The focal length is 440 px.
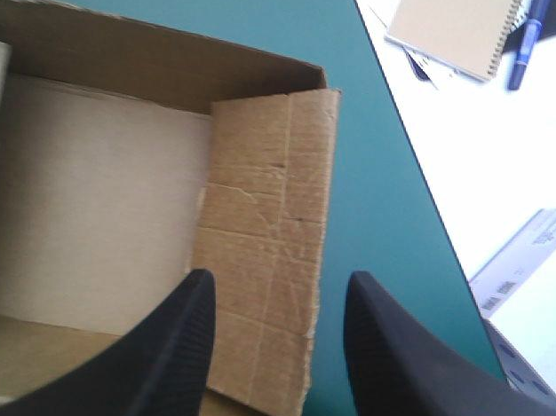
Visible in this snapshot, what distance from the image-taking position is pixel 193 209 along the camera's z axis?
0.336 meters

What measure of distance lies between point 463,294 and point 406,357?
0.966 feet

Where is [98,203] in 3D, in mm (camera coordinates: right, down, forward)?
(-135, -3, 330)

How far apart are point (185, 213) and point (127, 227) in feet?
0.143

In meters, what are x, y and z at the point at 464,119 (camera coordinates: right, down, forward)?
(0.177, -0.085, 0.418)

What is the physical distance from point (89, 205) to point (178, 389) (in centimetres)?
27.6

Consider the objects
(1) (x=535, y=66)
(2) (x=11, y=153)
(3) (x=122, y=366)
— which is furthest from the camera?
(1) (x=535, y=66)

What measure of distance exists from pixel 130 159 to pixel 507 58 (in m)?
0.357

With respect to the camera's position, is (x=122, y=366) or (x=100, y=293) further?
(x=100, y=293)

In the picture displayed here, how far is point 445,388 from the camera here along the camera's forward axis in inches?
2.75

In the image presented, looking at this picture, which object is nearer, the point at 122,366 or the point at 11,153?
the point at 122,366

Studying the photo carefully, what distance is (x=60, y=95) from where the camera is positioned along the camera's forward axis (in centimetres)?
33.1

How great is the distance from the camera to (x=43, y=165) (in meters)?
0.328

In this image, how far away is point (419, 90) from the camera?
41.5cm

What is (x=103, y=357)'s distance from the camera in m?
0.078

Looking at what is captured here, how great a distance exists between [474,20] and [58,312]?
1.443ft

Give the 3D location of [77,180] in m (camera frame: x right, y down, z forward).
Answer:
(-0.150, -0.021, 0.329)

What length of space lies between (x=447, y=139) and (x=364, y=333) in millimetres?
359

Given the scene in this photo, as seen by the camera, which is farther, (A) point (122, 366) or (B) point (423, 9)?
(B) point (423, 9)

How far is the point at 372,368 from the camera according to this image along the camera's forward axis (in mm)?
96

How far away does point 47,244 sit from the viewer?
1.069 ft

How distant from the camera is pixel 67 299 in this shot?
32.6 centimetres

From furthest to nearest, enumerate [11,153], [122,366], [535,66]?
[535,66], [11,153], [122,366]
